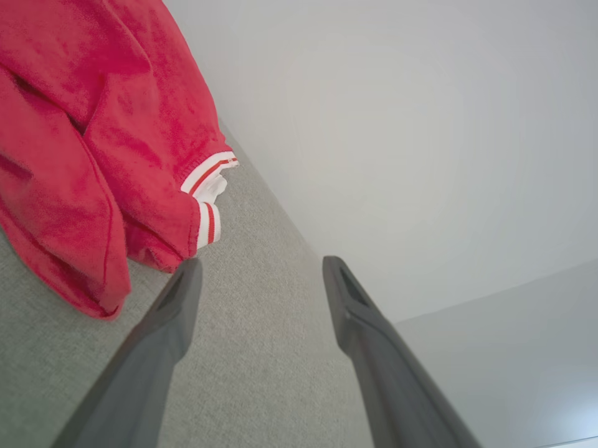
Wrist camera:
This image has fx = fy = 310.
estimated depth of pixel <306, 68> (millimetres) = 561
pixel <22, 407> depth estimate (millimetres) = 109
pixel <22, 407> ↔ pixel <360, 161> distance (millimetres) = 622
